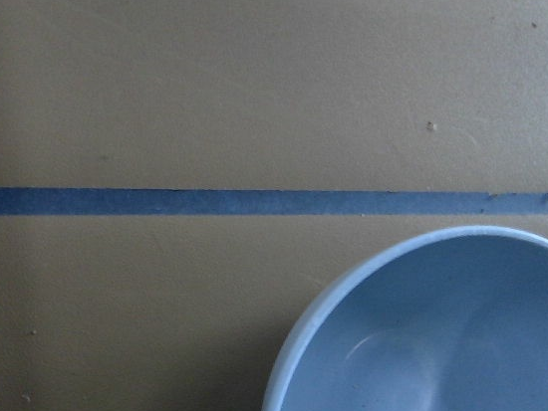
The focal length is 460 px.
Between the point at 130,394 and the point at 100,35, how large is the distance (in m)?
0.132

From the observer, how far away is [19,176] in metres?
0.161

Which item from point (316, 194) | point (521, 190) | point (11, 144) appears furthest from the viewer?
point (521, 190)

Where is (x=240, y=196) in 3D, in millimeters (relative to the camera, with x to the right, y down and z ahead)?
(-13, -3, 179)

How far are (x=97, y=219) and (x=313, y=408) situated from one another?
10.5 centimetres

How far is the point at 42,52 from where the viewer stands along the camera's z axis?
16.6 centimetres

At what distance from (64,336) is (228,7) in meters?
0.138

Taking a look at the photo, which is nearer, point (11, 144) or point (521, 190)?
point (11, 144)

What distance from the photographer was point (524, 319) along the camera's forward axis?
0.182 m

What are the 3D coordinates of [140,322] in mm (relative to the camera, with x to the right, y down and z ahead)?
(-49, 43, 167)

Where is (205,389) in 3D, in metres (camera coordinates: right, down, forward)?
(-0.026, 0.069, 0.171)

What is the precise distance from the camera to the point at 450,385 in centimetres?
18.9

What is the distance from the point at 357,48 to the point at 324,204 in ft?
0.218

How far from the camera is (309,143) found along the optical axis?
7.36 inches

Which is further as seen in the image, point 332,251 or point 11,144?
point 332,251

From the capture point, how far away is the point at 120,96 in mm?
171

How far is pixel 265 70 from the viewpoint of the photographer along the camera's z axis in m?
0.185

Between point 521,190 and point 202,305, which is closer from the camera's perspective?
point 202,305

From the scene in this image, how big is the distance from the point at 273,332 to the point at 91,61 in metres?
0.123

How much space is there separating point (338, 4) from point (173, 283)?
131 mm

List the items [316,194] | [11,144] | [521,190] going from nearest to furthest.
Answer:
[11,144], [316,194], [521,190]

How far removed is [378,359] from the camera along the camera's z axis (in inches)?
7.20

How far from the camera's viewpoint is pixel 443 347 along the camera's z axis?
18.8 cm
